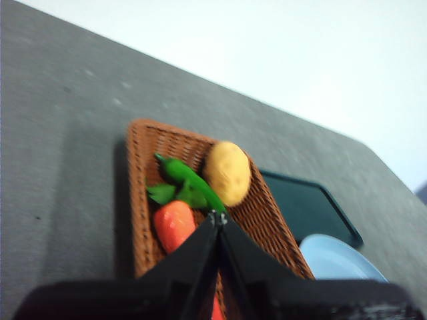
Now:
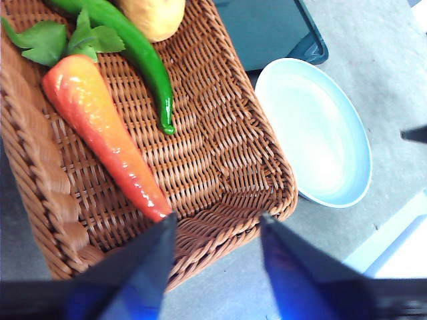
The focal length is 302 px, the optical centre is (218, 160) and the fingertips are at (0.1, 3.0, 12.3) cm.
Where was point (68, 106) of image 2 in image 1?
[168, 229]
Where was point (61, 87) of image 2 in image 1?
[166, 216]
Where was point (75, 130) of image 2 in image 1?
[166, 249]
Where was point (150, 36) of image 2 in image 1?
[224, 201]
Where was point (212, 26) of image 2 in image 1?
[266, 200]
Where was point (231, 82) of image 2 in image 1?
[279, 237]
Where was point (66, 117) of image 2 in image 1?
[163, 239]
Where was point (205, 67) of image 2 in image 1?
[259, 227]
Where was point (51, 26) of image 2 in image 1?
[167, 185]
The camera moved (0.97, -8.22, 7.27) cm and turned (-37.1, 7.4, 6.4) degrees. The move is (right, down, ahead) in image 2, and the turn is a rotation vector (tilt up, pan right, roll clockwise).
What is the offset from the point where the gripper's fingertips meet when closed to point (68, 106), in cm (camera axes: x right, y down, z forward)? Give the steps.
Match in image 1: (168, 229)
Lens distortion: small
With the camera's turn undone = (168, 229) rotated by (37.1, -7.4, -6.4) degrees = (118, 32)
Disparity in y = 32 - 106 = -74 px
Pixels from centre = 32 - 160 = -128 px
Depth = (focal length · move down - pixels from centre · move ahead) / disparity = (302 · (-8.22) - (-128) · 7.27) / (-74) = (-2482.44 - (-930.56)) / (-74) = -1551.88 / (-74) = 21.0 cm
Right of the camera = (x - centre x) · depth / focal length = (68 - 218) · 21.0 / 302 = -10.4 cm
Down from the camera = (y - centre y) · depth / focal length = (106 - 160) · 21.0 / 302 = -3.8 cm
From the fingertips = (right, down, depth) - fingertips = (-10.4, -3.8, 21.0) - (0.1, 3.0, 12.3) = (-10.5, -6.8, 8.7) cm
Would the fingertips close on that exact spot? no
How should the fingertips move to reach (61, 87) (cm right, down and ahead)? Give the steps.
Match in image 1: (166, 216)
Lens distortion: small
With the camera's turn undone = (166, 216) rotated by (37.1, -7.4, -6.4) degrees = (112, 17)
Disparity in y = 17 - 87 = -70 px
Pixels from centre = 17 - 160 = -143 px
Depth = (focal length · move down - pixels from centre · move ahead) / disparity = (302 · (-8.22) - (-143) · 7.27) / (-70) = (-2482.44 - (-1039.61)) / (-70) = -1442.83 / (-70) = 20.6 cm
Right of the camera = (x - centre x) · depth / focal length = (61 - 218) · 20.6 / 302 = -10.7 cm
Down from the camera = (y - centre y) · depth / focal length = (87 - 160) · 20.6 / 302 = -5.0 cm
From the fingertips = (right, down, depth) - fingertips = (-10.7, -5.0, 20.6) - (0.1, 3.0, 12.3) = (-10.8, -8.0, 8.3) cm
Would the fingertips close on that exact spot? no
